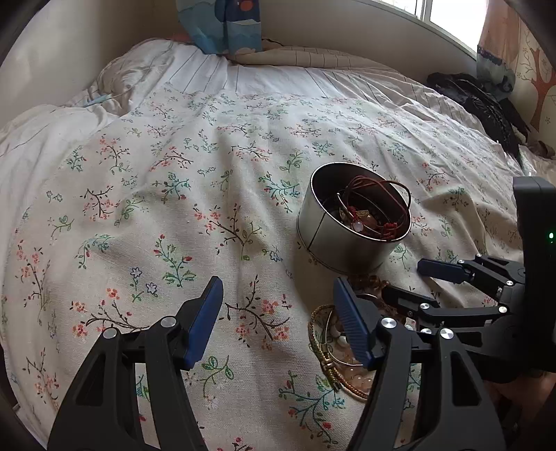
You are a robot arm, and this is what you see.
- depth reading for the surface at (288, 110): 36.2 cm
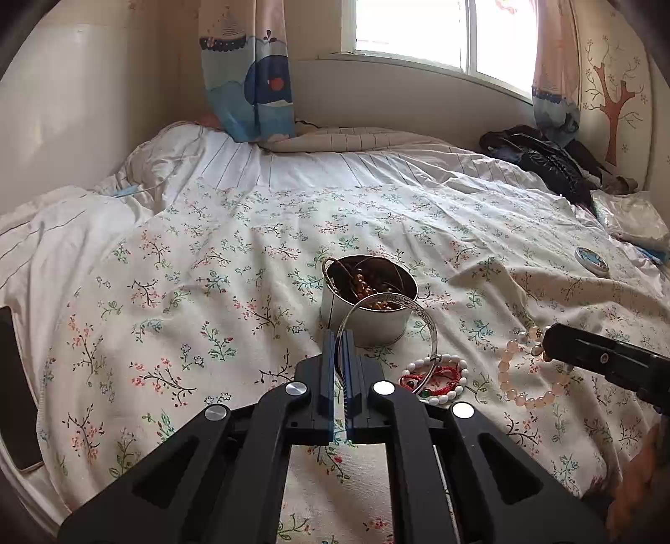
- depth reading for the bedspread near (209, 293): 28.2 cm
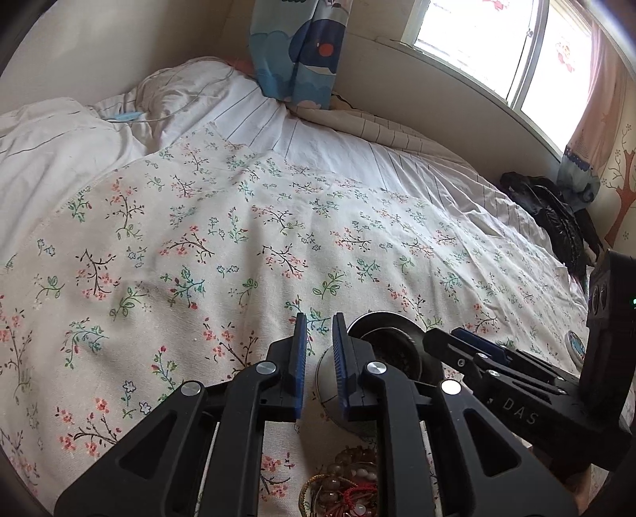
- depth reading for the surface at (508, 300): 32.3 cm
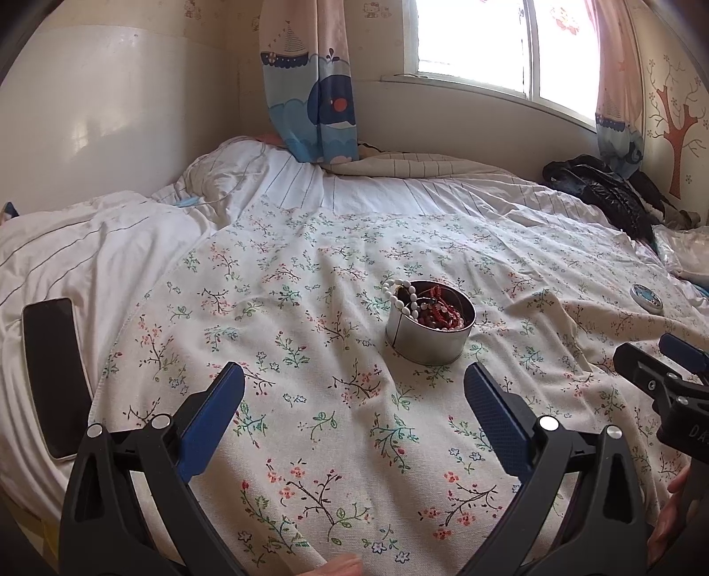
- depth reading for the round metal tin near (427, 339): 26.6 cm
